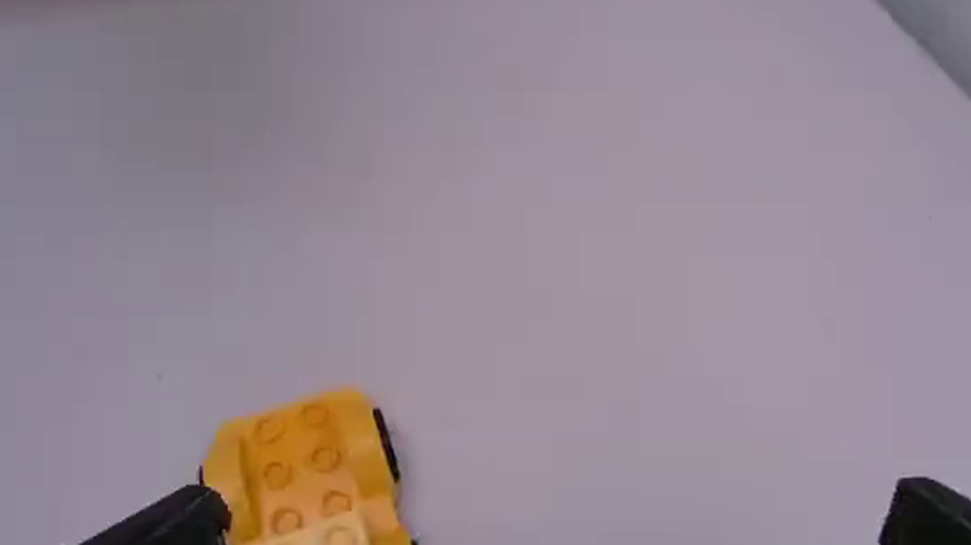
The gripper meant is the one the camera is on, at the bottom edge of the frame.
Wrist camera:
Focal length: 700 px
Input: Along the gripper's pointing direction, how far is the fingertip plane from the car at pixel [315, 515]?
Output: Roughly 91 mm.
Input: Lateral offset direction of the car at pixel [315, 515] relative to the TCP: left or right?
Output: left
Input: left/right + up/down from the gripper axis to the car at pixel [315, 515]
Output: Left: 77 mm and down: 92 mm.
